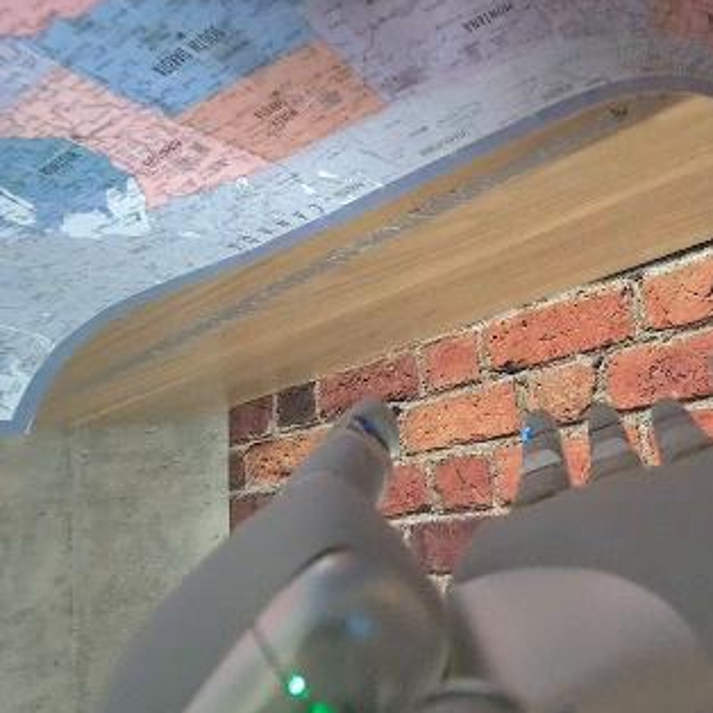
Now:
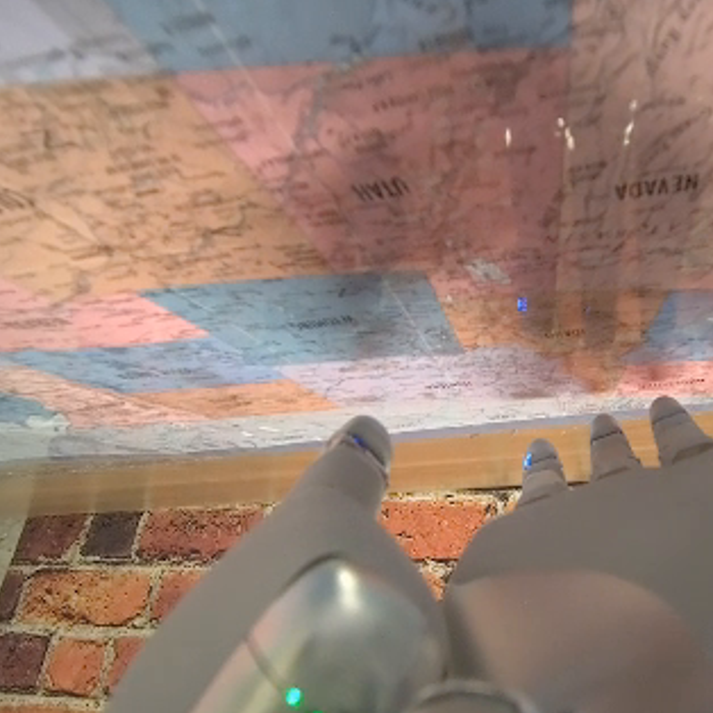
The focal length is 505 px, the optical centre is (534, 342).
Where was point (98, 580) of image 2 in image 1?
[299, 442]
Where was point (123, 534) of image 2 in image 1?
[305, 403]
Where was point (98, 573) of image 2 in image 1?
[297, 437]
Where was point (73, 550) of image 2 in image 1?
[272, 424]
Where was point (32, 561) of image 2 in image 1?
[244, 440]
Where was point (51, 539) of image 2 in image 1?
[252, 420]
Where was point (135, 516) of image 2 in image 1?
[309, 386]
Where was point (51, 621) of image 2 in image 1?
[274, 479]
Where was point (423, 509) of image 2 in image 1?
[559, 311]
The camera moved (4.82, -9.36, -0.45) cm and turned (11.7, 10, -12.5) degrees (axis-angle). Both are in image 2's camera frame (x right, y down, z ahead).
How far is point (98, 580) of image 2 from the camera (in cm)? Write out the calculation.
Match in image 1: (299, 442)
Lens distortion: small, but non-square pixels can throw off triangulation
Depth ≈ 64.6 cm
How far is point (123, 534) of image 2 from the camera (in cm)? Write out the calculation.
Match in image 1: (305, 403)
Lens distortion: small, but non-square pixels can throw off triangulation
Depth ≈ 65.8 cm
